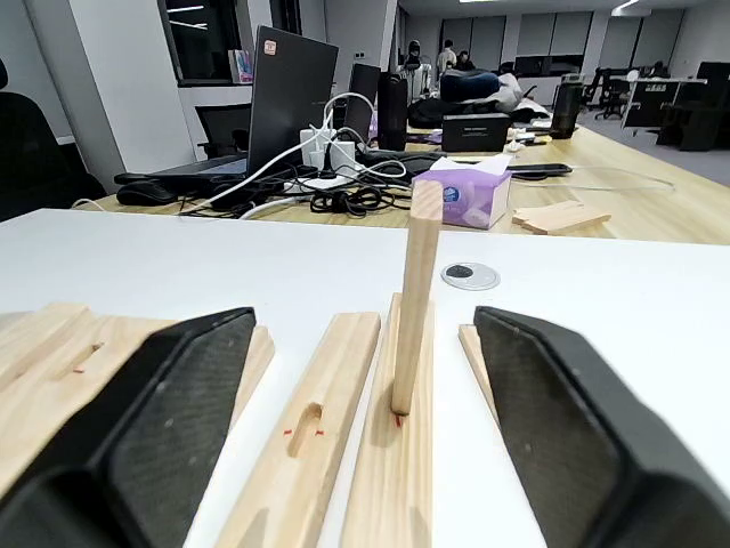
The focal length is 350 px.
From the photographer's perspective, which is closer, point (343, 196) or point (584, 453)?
point (584, 453)

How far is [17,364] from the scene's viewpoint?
0.23 metres

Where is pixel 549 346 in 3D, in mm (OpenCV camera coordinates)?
(36, 10, 67)

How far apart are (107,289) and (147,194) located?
35.9 cm

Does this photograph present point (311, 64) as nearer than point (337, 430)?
No

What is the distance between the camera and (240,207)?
0.58 meters

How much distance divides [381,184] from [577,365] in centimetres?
61.0

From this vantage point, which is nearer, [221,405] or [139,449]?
[139,449]

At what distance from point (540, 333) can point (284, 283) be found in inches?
12.14

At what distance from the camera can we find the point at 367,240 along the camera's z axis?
44.3 cm

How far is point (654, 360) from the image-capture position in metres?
0.24

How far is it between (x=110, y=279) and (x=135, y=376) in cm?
39.5

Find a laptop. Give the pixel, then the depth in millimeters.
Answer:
[291,96], 686 millimeters

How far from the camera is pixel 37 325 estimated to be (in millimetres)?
272

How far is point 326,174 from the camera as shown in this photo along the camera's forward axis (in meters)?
0.68

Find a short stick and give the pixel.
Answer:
(416, 291)

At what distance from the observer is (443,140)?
3.495ft

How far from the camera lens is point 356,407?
0.679ft

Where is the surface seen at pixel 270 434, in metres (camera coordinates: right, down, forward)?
(-0.050, 0.075, 0.185)
